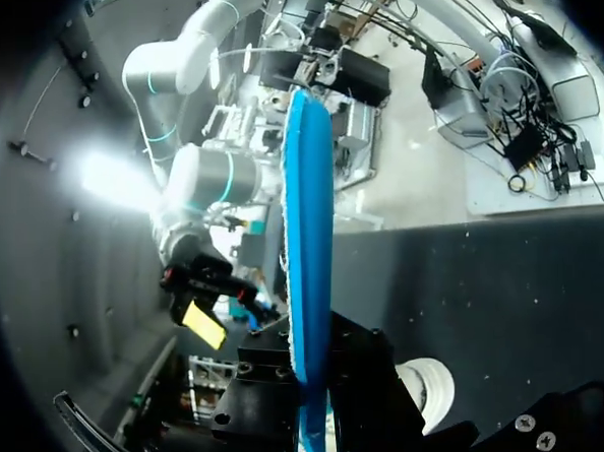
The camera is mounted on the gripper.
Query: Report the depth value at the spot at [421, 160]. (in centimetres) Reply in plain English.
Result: The spot at [421, 160] is at a depth of 118.2 centimetres.
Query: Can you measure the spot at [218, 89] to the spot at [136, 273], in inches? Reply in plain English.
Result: The distance separating the spot at [218, 89] and the spot at [136, 273] is roughly 186.8 inches.
